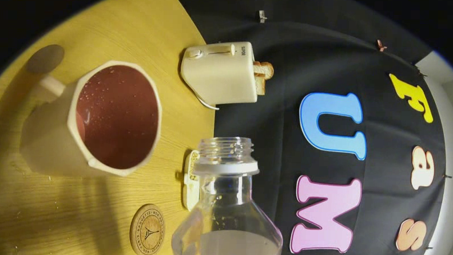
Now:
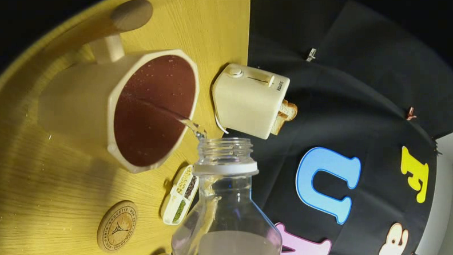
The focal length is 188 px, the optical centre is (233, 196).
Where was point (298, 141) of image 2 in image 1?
[289, 94]
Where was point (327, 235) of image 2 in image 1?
[353, 174]
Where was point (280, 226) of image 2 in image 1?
[304, 178]
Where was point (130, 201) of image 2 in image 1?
[149, 204]
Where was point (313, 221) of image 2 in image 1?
[335, 163]
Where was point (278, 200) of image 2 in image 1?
[293, 152]
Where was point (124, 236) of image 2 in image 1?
[158, 237]
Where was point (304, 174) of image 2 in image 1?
[308, 122]
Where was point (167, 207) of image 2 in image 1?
[187, 196]
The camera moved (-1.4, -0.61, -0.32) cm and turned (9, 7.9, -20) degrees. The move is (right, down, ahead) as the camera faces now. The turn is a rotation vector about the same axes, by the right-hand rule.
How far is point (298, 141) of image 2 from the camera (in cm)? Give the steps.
Match in image 1: (289, 94)
Lens distortion: too large to triangulate
Depth ≈ 76.8 cm
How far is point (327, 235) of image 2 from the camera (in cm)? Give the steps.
Match in image 1: (353, 174)
Lens distortion: too large to triangulate
Depth ≈ 73.3 cm
